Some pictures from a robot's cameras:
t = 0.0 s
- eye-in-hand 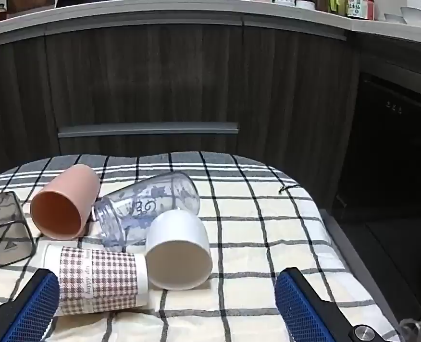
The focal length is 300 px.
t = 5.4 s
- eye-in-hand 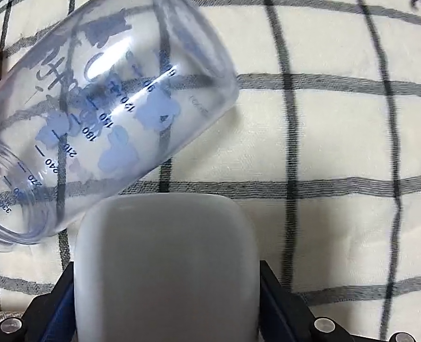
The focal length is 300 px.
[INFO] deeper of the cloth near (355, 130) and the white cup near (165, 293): The cloth
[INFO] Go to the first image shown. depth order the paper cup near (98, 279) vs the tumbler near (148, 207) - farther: The tumbler
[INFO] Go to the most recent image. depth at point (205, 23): 8.6 cm
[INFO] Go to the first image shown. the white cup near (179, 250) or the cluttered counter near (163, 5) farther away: The cluttered counter
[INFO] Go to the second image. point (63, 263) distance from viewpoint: 13.7 cm
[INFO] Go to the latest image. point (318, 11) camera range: 14.8 cm
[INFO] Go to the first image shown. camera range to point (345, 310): 26.6 cm
